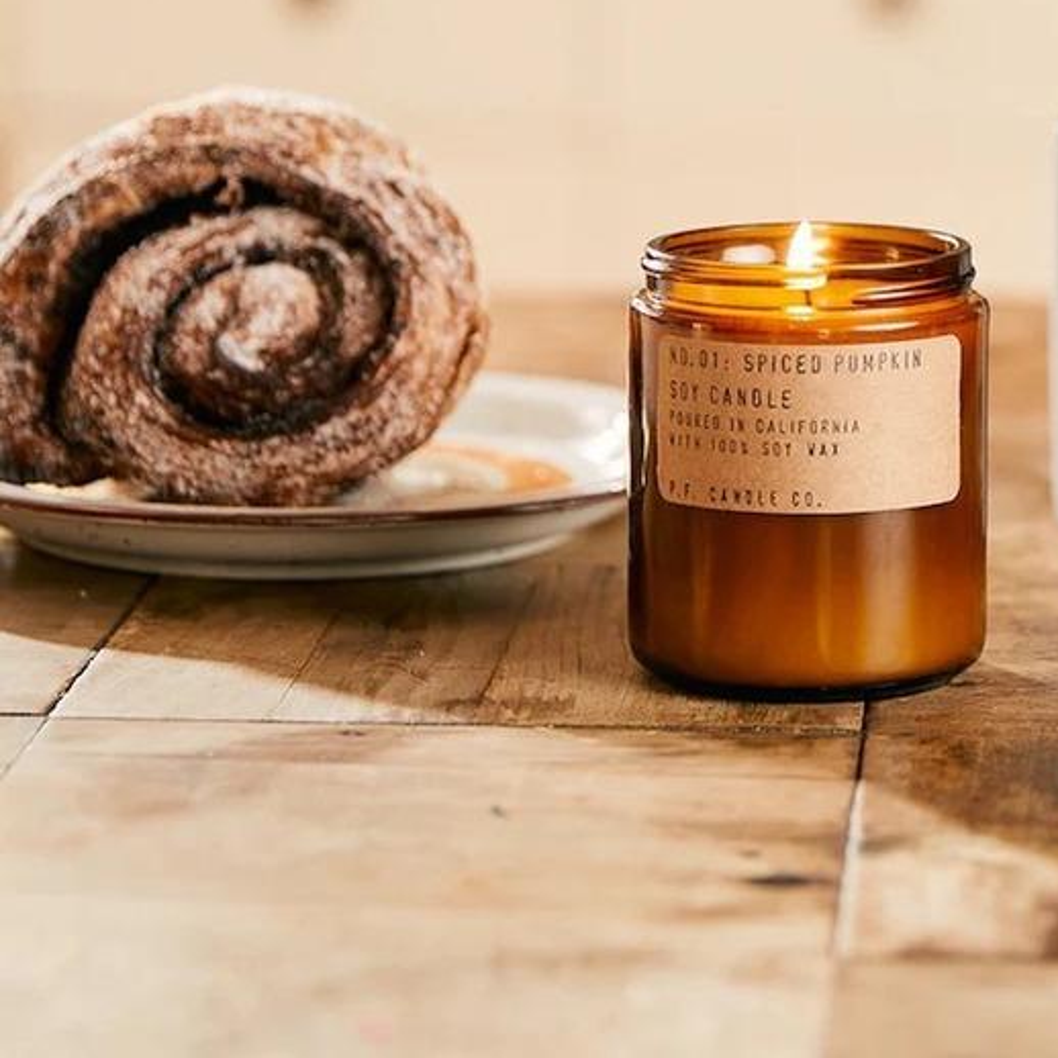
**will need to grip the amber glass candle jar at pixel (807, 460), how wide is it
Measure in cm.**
6.9

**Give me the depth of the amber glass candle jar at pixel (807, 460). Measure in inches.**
33.2

